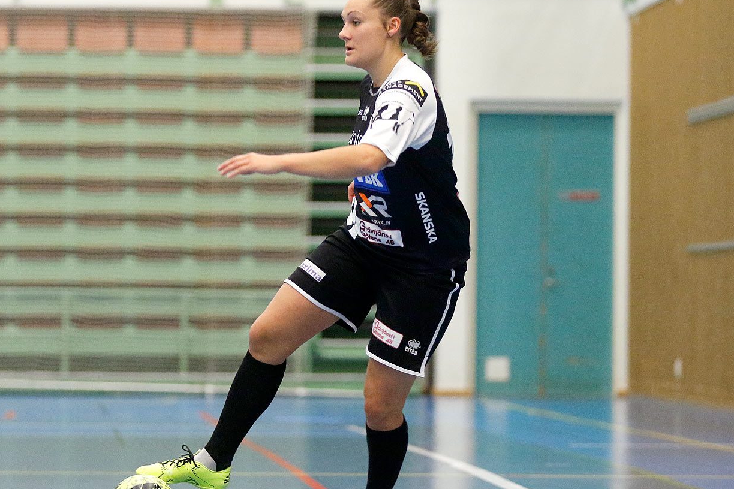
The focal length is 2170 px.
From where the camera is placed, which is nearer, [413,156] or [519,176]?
[413,156]

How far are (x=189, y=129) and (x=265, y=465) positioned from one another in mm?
13448

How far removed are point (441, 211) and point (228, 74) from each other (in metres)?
17.8

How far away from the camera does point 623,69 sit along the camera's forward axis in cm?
2518

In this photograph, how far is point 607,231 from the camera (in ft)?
83.0

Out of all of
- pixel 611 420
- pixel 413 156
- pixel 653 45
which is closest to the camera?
pixel 413 156

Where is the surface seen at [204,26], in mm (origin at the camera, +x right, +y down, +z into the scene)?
(-1853, -2490, 24767)

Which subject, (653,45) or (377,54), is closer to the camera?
(377,54)

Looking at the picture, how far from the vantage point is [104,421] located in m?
17.0

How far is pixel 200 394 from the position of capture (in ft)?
79.1

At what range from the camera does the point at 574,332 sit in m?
25.2

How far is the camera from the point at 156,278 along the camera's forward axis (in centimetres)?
2449

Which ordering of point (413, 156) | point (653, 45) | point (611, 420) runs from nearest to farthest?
point (413, 156) → point (611, 420) → point (653, 45)

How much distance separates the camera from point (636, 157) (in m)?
24.8

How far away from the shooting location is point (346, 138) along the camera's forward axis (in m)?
24.3

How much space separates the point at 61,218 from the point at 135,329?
5.05 feet

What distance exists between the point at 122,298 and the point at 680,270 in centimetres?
627

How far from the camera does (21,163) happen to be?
2449 cm

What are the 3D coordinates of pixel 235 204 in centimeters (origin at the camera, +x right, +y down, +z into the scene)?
(-149, -45, 2471)

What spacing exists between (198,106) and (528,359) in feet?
15.7

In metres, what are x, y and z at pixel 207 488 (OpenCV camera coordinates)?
(-0.54, 0.82, 7.29)

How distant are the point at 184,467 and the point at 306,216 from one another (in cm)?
1760
